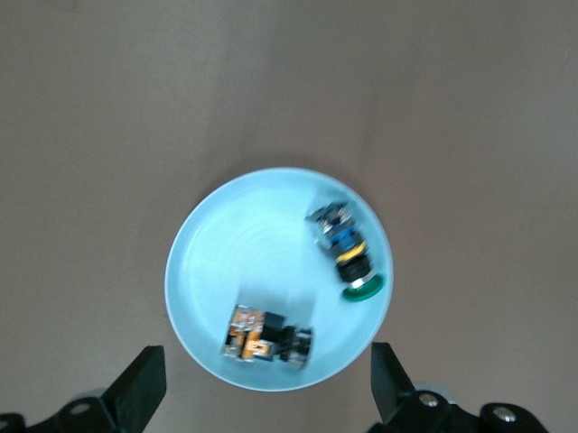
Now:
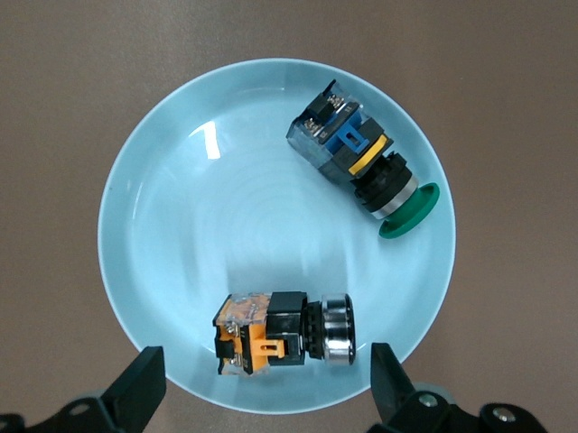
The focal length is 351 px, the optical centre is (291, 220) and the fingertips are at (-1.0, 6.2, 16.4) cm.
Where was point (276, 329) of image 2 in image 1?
[265, 336]
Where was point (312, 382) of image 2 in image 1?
[269, 374]
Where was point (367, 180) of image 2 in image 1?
[346, 265]
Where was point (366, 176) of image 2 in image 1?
[347, 264]
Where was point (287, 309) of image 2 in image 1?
[274, 326]
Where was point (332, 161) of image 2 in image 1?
[330, 248]
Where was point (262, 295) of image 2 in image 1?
[258, 311]
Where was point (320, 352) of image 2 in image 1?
[287, 357]
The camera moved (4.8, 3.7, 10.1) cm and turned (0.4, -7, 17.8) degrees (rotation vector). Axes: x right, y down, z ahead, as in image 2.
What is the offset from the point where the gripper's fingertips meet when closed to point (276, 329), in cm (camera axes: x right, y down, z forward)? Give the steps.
In image 1: (265, 336)
Lens distortion: small
Corrected for the turn = (265, 336) rotated by (-0.4, 7, -17.8) degrees = (345, 335)
Shift in x = 345 - 276 = 69 px
Pixels from centre = 345 - 291 = 54 px
Depth = (focal length × move right - pixels from centre × move ahead) / shift = (351 × 4.8 - 54 × 10.1) / 69 = (1684.8 - 545.4) / 69 = 1139.4 / 69 = 16.5 cm
Right of the camera = (x - centre x) × depth / focal length = (276 - 291) × 16.5 / 351 = -0.7 cm
Down from the camera = (y - centre y) × depth / focal length = (329 - 220) × 16.5 / 351 = 5.1 cm
From the fingertips = (right, down, depth) - fingertips = (-0.7, 5.1, 16.5) - (-1.0, 6.2, 16.4) = (0.3, -1.1, 0.1) cm
Between the fingers? maybe
